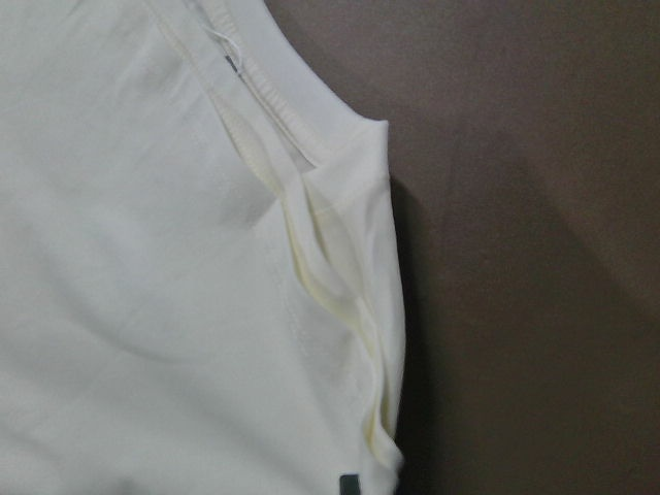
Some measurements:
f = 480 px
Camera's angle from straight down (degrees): 15
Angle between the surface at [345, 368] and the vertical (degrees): 75
